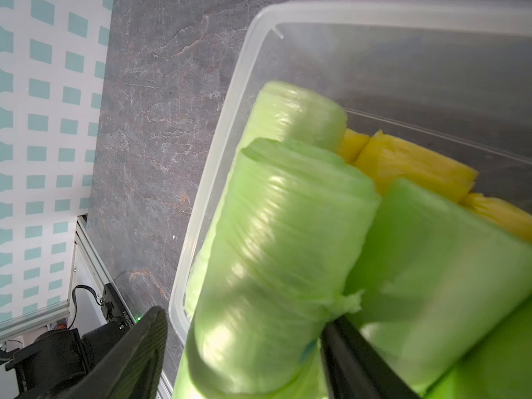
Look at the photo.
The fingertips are 0.117 metres off the table.
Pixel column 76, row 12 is 0.040 metres above the table.
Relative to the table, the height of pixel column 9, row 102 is 0.124 metres.
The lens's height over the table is 0.188 metres.
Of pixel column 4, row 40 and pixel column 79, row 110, pixel column 79, row 110 is lower.
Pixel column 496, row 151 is 0.000 metres above the table.
